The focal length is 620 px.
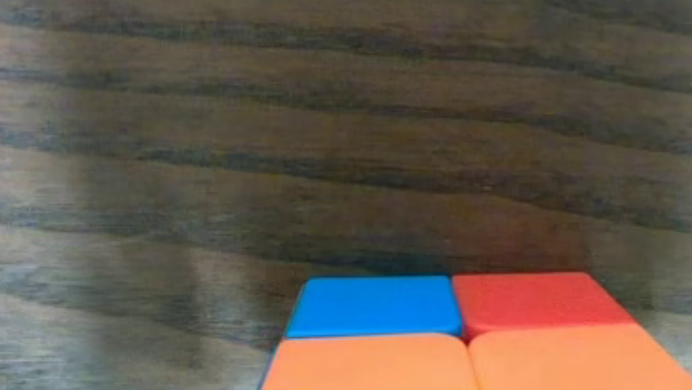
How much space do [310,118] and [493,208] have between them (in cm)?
3.4

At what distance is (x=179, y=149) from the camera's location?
107 millimetres

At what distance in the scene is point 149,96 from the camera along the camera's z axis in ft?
0.35

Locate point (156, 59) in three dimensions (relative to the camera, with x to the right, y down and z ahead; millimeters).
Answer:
(-30, -21, 104)

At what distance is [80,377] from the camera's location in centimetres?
11.5

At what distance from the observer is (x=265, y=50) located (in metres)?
0.10

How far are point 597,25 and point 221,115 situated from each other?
64mm

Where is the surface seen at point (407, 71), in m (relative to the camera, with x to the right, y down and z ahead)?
(0.010, -0.020, 0.102)

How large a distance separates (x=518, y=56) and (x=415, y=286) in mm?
42

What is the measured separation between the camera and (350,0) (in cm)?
10.0

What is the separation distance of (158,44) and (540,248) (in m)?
0.07

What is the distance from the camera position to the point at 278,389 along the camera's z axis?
0.07 m

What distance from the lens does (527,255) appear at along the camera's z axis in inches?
4.15

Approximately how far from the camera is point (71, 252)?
0.365 ft

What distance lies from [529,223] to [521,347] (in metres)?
0.03

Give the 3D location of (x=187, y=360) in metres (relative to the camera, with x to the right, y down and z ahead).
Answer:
(-0.027, 0.029, 0.113)

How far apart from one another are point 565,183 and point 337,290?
1.68 inches

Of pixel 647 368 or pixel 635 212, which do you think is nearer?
pixel 647 368

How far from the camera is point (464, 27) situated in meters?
0.10

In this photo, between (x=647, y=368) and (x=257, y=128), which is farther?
(x=257, y=128)

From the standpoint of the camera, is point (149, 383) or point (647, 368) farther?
point (149, 383)
